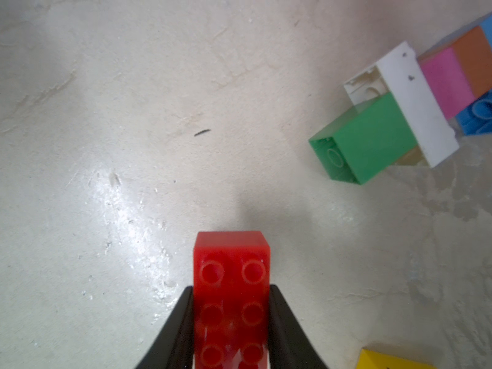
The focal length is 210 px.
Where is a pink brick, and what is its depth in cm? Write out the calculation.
Position in the image: (441, 68)
Opposite edges: (435, 55), (462, 110)
Apparent span = √((462 - 435)² + (110 - 55)²) = 61 px
Physical span ≈ 3.2 cm
Depth = focal length × physical span / apparent span = 210 × 3.2 / 61 = 11.0 cm
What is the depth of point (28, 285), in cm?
14.0
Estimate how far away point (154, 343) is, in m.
0.07
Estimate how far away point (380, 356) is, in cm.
15.7
